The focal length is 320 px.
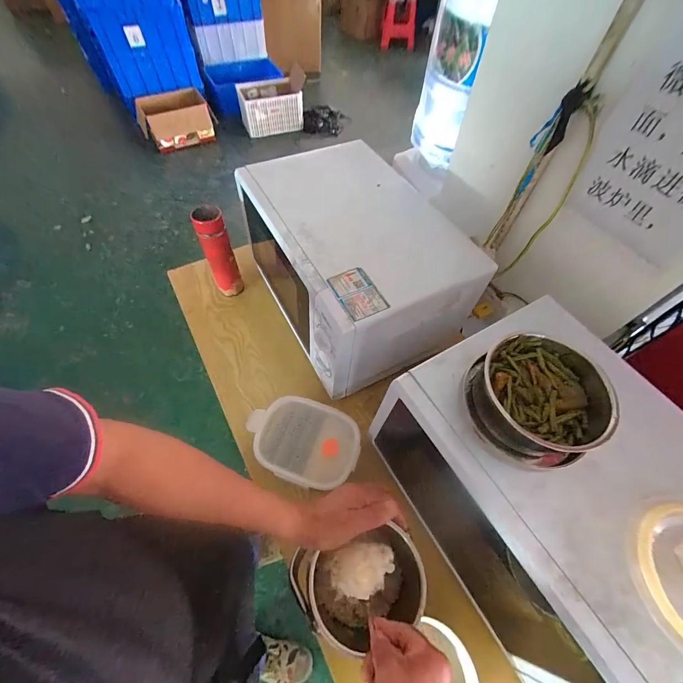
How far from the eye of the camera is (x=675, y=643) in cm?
30.8

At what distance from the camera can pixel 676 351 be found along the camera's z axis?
1.790ft

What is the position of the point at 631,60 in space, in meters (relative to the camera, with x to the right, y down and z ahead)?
(0.407, -0.395, 0.456)

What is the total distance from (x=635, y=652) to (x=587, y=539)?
0.091 m

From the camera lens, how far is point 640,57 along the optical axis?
0.446 m

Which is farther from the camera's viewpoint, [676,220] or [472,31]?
[472,31]

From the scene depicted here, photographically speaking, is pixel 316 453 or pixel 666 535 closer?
pixel 666 535

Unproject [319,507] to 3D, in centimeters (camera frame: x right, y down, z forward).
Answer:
(-2.8, 21.0, 41.0)

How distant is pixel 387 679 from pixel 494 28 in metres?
0.969

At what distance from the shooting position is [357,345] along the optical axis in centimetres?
55.0

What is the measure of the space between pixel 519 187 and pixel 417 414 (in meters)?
0.511

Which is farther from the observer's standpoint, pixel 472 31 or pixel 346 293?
pixel 472 31

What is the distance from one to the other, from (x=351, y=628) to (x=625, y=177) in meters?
0.802

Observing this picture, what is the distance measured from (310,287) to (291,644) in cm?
125.5

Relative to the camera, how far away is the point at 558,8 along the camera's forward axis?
61.0cm

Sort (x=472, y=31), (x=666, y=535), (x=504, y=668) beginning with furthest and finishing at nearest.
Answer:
(x=472, y=31) → (x=504, y=668) → (x=666, y=535)

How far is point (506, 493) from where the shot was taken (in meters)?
0.378

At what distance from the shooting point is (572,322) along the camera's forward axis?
511mm

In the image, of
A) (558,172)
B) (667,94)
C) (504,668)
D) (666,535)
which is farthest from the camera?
(558,172)

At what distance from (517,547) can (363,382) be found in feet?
1.247

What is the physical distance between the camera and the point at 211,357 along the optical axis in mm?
774

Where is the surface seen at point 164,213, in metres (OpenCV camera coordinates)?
(-1.332, -0.959, 2.439)

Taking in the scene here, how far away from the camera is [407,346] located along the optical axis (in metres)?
0.614
